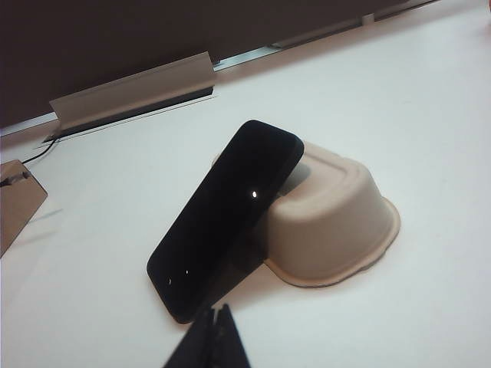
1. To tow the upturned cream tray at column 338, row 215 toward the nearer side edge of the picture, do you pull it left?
No
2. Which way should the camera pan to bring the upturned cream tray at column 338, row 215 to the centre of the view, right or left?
Right
